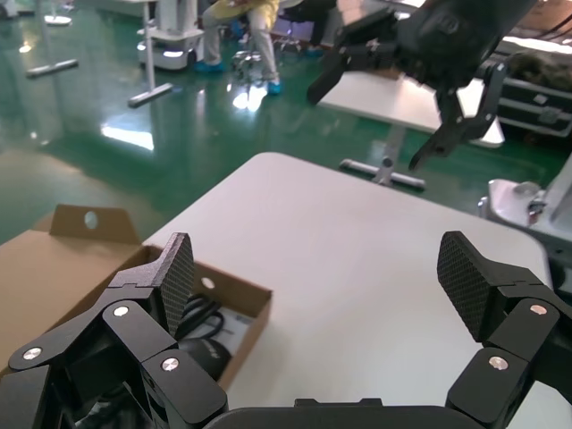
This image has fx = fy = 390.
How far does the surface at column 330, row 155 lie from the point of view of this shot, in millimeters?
Around 2698 mm
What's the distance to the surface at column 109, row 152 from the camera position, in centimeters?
Around 241.3 cm
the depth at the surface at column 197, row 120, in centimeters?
Around 294.1 cm
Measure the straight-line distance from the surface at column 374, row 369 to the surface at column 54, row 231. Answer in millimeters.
Around 496 mm
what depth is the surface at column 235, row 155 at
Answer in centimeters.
Around 255.0 cm
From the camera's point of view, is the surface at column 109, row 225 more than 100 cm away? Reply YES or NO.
NO
